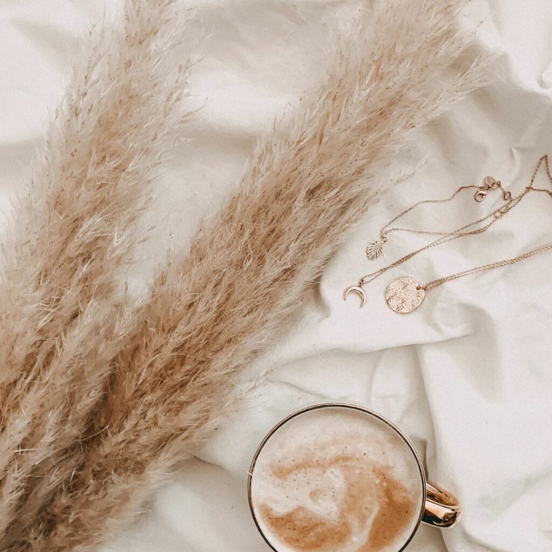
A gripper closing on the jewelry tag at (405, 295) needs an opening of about 0.7 inches.
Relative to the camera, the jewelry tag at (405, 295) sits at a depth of 17.3 inches.
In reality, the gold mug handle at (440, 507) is 0.7 inches wide.
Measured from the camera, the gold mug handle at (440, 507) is 16.2 inches away.
